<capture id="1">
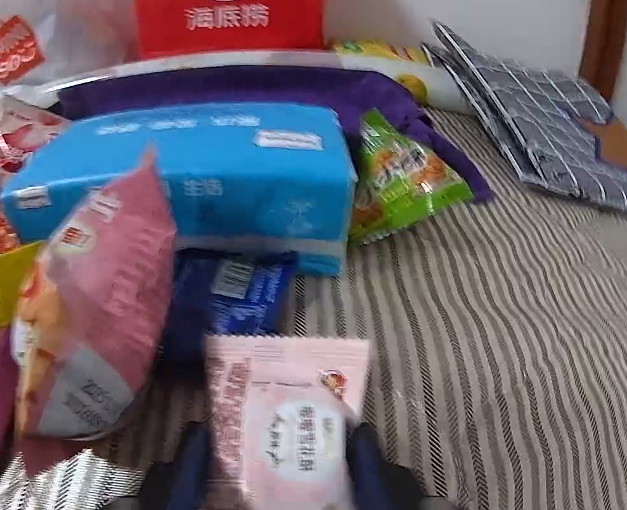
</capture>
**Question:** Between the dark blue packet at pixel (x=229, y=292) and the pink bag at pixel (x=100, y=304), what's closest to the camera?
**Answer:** The pink bag

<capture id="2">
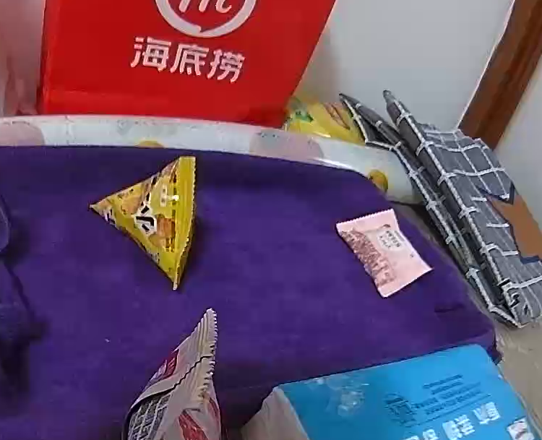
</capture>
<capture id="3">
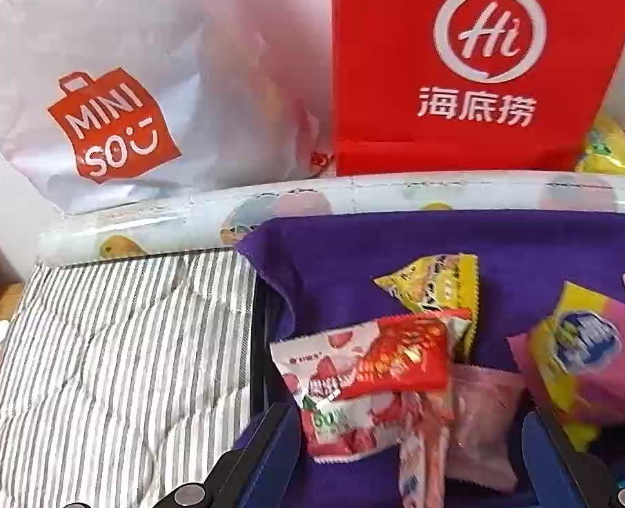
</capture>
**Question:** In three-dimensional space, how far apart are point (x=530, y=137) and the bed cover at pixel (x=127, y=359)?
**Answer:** 14.1 inches

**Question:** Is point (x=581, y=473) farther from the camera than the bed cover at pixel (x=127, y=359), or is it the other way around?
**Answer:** The bed cover at pixel (x=127, y=359)

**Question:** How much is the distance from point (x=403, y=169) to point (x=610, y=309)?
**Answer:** 8.6 inches

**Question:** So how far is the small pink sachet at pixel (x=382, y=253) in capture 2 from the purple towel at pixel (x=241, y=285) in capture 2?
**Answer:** 5.2 inches

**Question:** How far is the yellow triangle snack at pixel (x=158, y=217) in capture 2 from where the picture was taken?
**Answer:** 9.6 inches

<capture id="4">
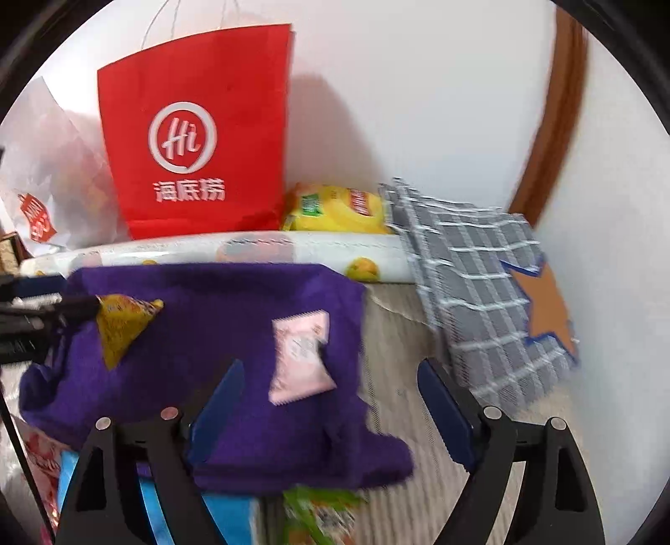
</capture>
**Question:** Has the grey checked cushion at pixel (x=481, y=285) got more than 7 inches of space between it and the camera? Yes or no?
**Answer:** Yes

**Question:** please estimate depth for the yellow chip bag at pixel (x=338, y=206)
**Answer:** 13.0 inches

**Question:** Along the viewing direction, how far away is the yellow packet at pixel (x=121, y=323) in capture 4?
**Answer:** 7.1 inches

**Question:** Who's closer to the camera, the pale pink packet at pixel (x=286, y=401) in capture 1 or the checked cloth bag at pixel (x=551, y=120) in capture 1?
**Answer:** The pale pink packet

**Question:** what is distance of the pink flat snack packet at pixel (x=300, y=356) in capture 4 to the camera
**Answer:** 7.9 inches

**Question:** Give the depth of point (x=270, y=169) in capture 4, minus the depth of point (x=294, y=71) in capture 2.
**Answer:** -6.3 inches

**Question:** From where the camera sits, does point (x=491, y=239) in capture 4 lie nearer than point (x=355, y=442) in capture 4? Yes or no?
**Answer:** No

